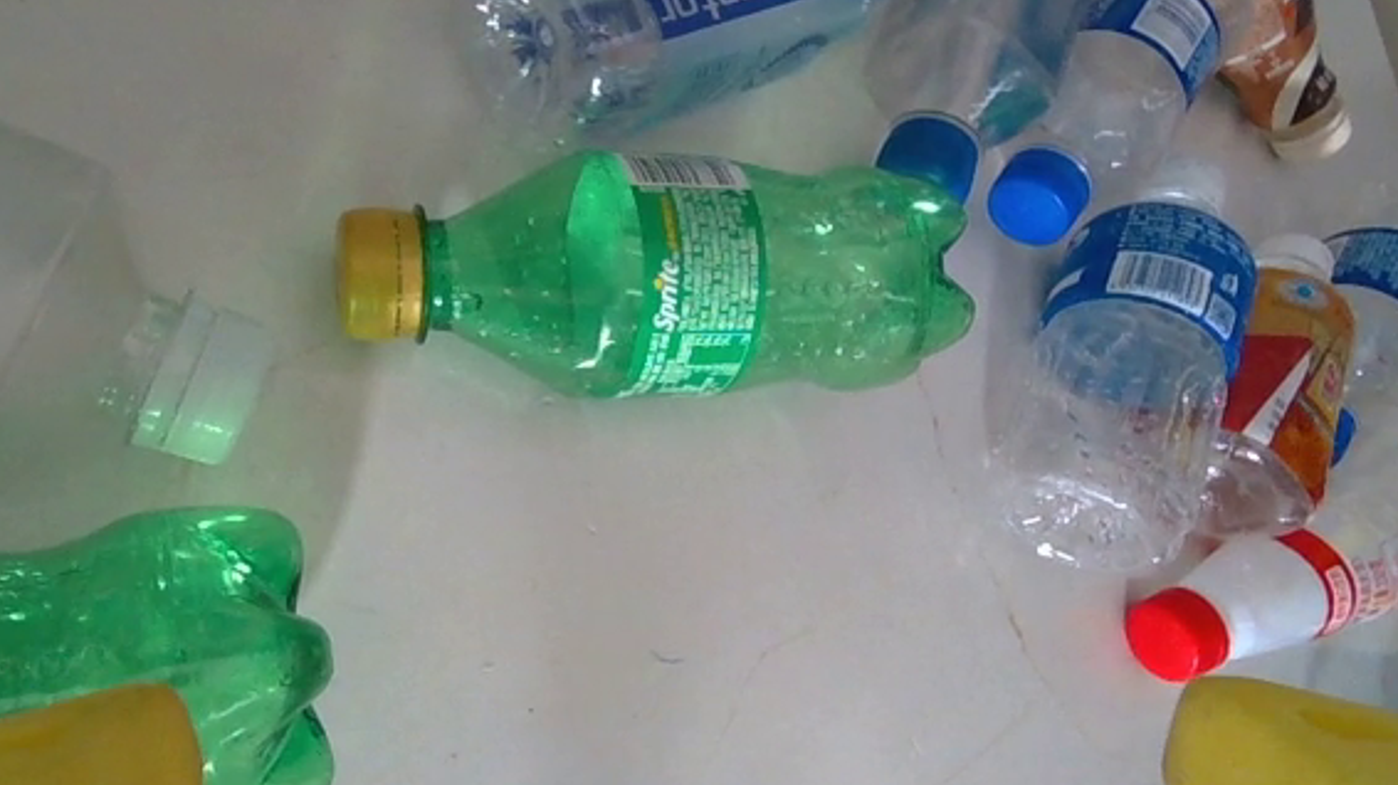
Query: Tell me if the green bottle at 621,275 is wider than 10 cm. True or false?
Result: False.
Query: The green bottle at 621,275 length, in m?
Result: 0.153 m.
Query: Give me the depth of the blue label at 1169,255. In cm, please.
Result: 31.8 cm.
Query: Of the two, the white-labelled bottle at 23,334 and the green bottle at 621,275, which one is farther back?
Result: The green bottle.
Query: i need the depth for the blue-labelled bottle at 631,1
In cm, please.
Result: 22.7 cm.
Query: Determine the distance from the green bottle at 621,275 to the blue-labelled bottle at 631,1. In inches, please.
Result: 2.6 in.
